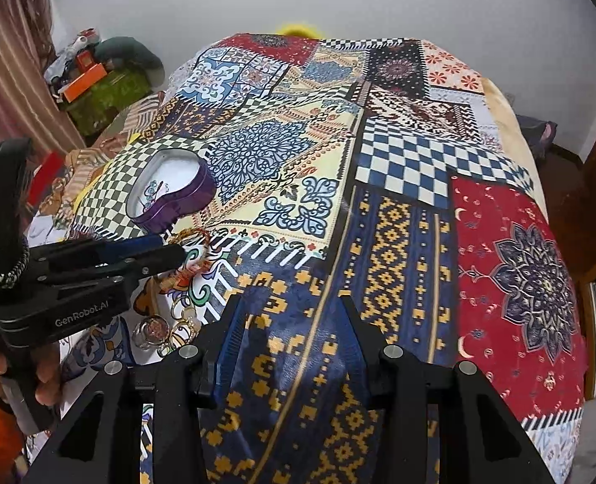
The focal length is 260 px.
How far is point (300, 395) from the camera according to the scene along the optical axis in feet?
0.364

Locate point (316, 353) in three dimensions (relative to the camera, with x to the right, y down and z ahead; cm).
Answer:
(1.0, 5.8, 12.6)

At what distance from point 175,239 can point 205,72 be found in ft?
1.420

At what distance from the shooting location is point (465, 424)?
43 millimetres

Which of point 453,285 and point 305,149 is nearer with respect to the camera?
point 453,285

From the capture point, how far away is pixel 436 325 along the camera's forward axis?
0.135m

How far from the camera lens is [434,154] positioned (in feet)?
0.718

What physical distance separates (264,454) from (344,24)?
4.767 ft

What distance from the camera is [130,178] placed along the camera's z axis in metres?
0.299

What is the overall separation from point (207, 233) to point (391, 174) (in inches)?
6.13

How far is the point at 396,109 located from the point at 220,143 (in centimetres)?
24.4

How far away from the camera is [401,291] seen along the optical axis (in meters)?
0.153

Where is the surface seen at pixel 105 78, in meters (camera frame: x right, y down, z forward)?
(-1.103, -0.952, 0.943)

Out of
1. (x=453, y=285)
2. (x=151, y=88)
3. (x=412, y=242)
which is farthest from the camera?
(x=151, y=88)

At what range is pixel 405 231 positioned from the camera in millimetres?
180

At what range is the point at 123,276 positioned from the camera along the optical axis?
0.123 m

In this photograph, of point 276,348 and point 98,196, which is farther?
point 98,196

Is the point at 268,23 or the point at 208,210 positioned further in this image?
the point at 268,23

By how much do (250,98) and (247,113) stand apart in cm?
5.4

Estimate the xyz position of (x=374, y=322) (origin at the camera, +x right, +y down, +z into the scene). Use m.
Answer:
(0.044, 0.046, 0.139)

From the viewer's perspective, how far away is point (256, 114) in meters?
0.395

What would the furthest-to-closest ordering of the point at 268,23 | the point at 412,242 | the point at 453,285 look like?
the point at 268,23, the point at 412,242, the point at 453,285

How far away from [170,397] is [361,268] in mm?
138
